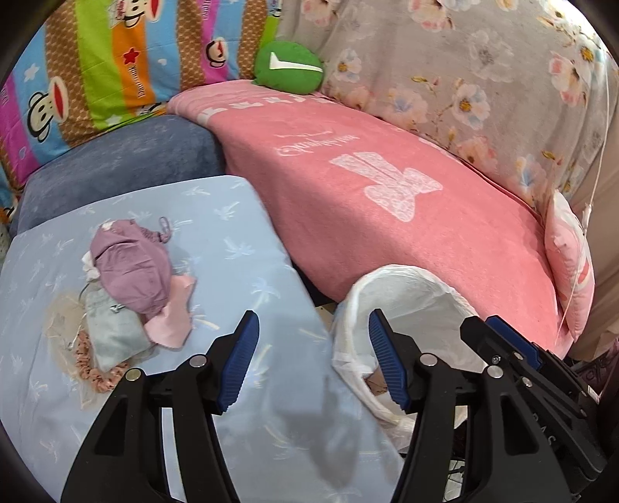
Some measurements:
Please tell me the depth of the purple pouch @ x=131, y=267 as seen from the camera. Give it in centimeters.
That's 19.5 centimeters.
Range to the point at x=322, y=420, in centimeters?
It's 20.6 centimeters away.
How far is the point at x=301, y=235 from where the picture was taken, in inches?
20.8 inches or so.
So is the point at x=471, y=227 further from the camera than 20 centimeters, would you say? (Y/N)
Y.
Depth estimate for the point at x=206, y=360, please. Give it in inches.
Depth: 2.9 inches.
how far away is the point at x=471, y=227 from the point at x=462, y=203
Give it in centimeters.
Looks like 9.3 centimeters.
